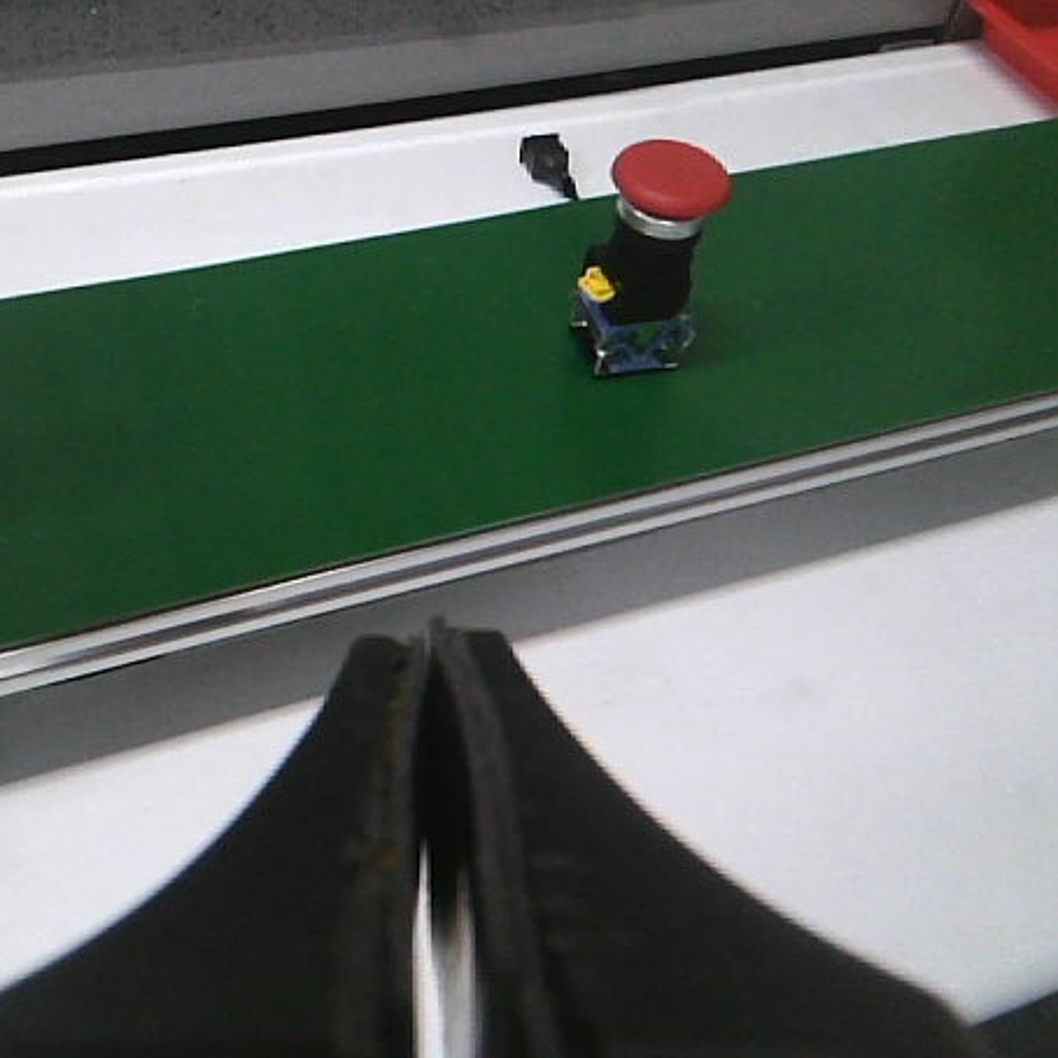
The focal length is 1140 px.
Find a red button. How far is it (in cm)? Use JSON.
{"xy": [665, 178], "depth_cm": 35.9}
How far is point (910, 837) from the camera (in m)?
0.369
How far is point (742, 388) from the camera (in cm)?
40.5
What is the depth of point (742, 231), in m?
0.464
